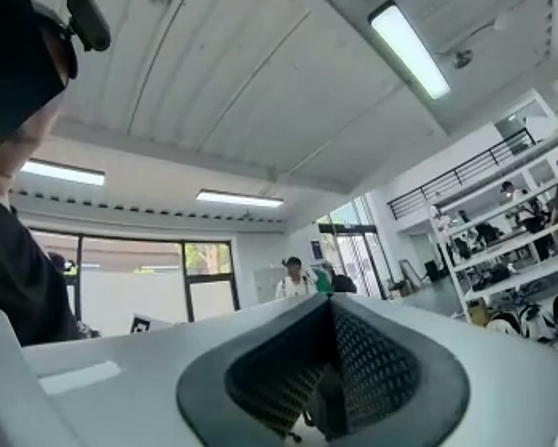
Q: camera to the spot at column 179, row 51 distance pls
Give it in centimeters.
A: 137.7 centimeters
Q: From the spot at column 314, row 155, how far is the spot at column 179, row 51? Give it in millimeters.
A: 2001 millimeters
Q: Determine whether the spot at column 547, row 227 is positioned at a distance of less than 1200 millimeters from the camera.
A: No
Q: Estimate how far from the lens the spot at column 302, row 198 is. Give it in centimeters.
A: 446.2 centimeters
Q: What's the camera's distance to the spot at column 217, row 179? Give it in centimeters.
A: 321.1 centimeters
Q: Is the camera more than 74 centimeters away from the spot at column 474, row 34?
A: Yes
